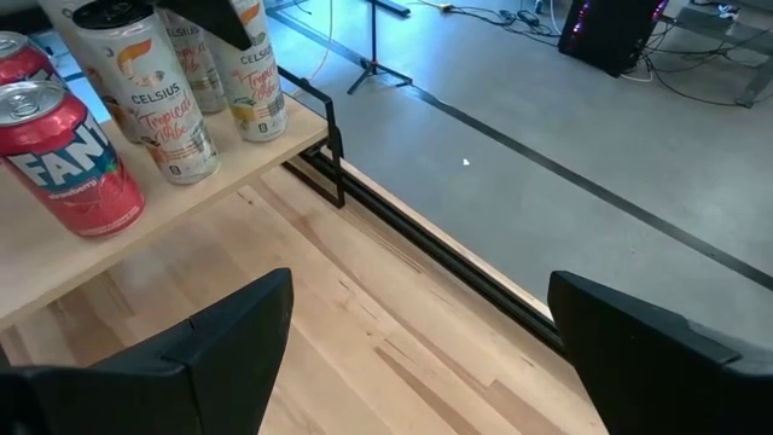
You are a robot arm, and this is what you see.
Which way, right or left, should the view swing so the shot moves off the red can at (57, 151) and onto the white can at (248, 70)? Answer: right
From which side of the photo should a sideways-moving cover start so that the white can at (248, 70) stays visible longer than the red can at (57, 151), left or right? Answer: left
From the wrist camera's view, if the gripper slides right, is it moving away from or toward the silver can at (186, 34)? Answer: away from
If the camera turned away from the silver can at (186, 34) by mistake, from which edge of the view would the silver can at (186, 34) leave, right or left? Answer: left
